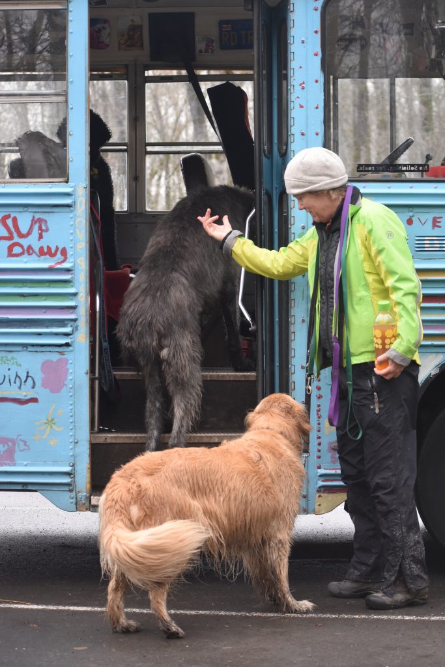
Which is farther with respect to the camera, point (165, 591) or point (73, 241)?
point (73, 241)

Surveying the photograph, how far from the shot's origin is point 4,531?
13.9 meters

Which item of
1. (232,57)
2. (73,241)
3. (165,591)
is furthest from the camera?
(232,57)

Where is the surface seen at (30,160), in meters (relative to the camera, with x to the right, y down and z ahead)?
(-0.98, -0.88, 9.74)

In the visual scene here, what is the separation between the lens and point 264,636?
831 centimetres

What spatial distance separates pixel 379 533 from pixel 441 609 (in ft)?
1.66

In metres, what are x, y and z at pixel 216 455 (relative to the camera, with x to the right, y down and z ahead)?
(-0.03, 0.54, 8.36)

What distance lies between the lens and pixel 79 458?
9.59 metres

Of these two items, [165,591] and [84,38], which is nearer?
[165,591]

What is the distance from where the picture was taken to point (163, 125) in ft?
47.6

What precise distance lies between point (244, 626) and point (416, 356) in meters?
1.51

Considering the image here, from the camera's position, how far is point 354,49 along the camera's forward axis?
9.65 m

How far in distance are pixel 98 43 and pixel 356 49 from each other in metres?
4.81

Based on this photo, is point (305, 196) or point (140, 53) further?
point (140, 53)

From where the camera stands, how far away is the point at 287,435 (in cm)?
881

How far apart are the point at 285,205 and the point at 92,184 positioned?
115 inches

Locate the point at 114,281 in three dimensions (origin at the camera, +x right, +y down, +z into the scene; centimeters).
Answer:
(-70, -33, 1229)

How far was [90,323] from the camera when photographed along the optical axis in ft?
38.1

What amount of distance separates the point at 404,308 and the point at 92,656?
2.10 meters

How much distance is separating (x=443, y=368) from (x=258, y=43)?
190cm

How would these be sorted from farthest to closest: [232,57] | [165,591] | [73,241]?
[232,57] → [73,241] → [165,591]

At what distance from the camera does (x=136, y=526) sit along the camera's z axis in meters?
7.96

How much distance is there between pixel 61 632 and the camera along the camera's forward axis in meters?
8.50
